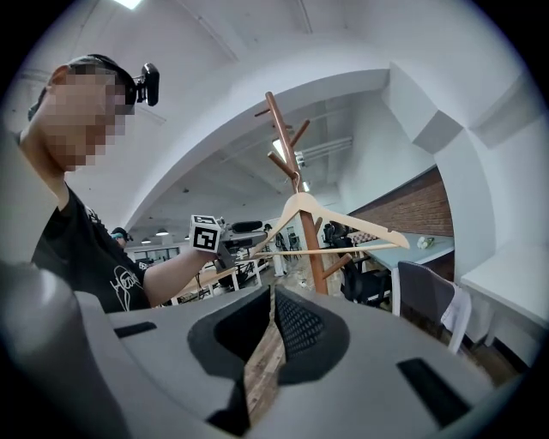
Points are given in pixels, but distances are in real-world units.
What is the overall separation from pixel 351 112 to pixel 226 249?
9.618 ft

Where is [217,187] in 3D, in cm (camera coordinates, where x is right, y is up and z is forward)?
(-173.6, 99.2, 366.0)

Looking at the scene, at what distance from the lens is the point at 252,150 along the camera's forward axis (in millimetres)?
2659

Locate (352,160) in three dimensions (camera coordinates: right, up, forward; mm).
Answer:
(1889, 1460, 2745)

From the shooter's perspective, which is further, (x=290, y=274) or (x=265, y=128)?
(x=290, y=274)

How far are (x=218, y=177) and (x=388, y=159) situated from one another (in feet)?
11.929

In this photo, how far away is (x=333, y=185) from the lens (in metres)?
5.121

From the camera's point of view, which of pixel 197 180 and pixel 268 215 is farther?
pixel 268 215

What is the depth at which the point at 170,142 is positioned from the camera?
1.274m

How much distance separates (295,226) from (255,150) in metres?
3.551

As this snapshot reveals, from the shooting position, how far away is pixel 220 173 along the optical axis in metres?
3.126

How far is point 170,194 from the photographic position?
10.111ft

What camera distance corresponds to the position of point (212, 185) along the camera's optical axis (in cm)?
348.5

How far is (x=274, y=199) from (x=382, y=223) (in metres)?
3.993

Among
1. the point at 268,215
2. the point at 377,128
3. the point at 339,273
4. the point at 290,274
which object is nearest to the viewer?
the point at 377,128

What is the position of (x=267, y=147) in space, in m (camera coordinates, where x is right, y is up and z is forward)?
(-0.175, 1.635, 2.666)

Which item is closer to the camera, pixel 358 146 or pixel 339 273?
pixel 358 146

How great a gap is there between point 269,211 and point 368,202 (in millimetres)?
3623

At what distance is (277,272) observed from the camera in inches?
138.31

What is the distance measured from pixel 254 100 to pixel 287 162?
89.0 cm

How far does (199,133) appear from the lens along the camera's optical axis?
40.23 inches

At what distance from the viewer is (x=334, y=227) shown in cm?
125.3

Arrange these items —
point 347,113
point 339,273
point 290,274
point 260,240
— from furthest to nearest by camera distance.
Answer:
point 290,274
point 339,273
point 347,113
point 260,240
